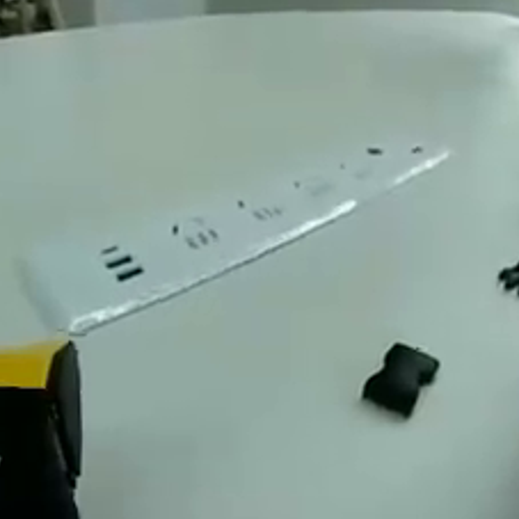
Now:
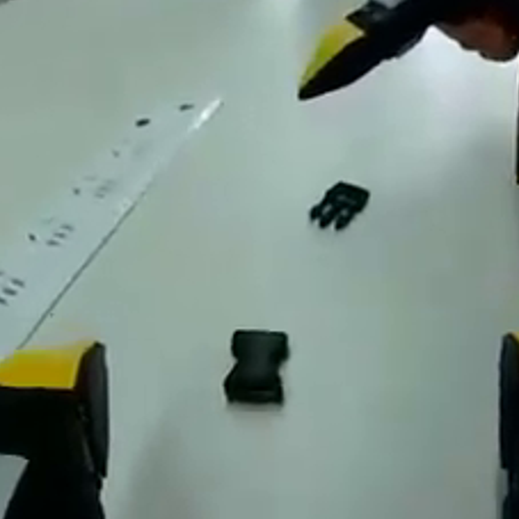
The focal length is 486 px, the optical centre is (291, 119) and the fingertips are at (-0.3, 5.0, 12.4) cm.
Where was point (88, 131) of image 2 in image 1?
[317, 141]
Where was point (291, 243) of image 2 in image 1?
[474, 292]
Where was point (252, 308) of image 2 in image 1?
[418, 330]
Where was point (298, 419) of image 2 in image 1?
[421, 433]
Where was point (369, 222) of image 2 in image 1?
out of view
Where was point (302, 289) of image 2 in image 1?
[471, 331]
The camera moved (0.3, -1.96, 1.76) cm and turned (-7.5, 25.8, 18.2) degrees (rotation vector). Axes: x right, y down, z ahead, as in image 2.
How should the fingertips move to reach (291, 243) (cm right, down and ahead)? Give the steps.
Match in image 1: (474, 292)
Lens distortion: too large to triangulate
Depth by eye: about 21.8 cm
Right of the camera = (x - centre x) * depth / focal length = (291 - 291) * 21.8 / 486 = 0.0 cm
Down from the camera = (y - centre y) * depth / focal length = (243 - 119) * 21.8 / 486 = 5.6 cm
Offset = (right, down, depth) - fingertips = (0.0, 5.6, 21.8) - (-0.3, 5.0, 12.4) = (0.3, 0.6, 9.4) cm
Between the fingers? no
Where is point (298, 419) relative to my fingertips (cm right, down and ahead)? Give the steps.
Match in image 1: (421, 433)
Lens distortion: significant, but it mostly cancels in the depth
Corrected for the turn = (421, 433) rotated by (7.5, -25.8, -18.2) degrees = (272, 320)
Shift in y = 320 - 419 = -99 px
Pixels from centre = 320 - 119 = 201 px
Depth = (focal length * move down - pixels from centre * move ahead) / shift = (486 * (-1.96) - 201 * 1.76) / (-99) = (-952.56 - 353.76) / (-99) = -1306.32 / (-99) = 13.2 cm
Right of the camera: about 0.2 cm
Down from the camera: about 9.4 cm
Offset = (right, down, depth) - fingertips = (0.2, 9.4, 13.2) - (-0.3, 5.0, 12.4) = (0.5, 4.4, 0.8) cm
Between the fingers? no
